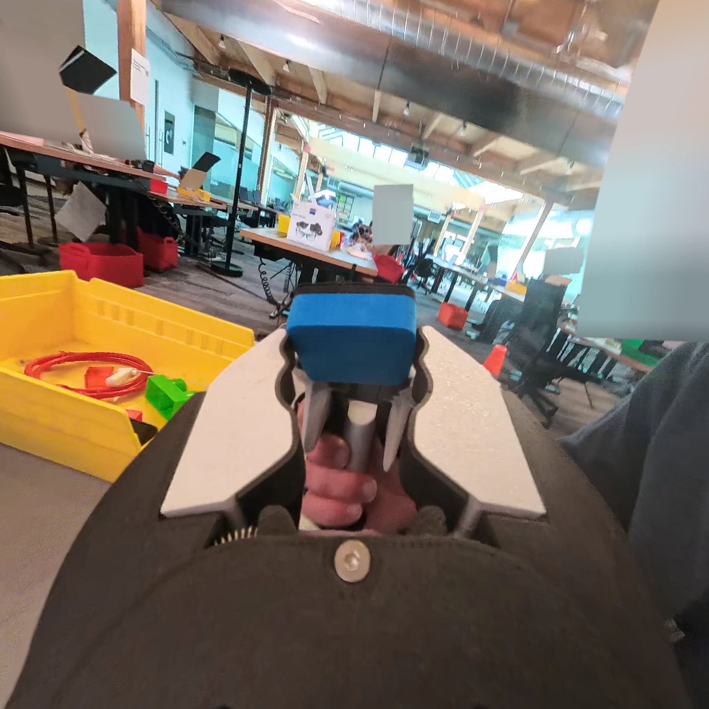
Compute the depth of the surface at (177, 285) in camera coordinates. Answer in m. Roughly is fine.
The camera is 2.8 m from the surface at (177, 285).

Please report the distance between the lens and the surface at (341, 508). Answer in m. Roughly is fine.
I'd say 0.2 m.

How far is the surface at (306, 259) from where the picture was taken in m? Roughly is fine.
Roughly 1.6 m.

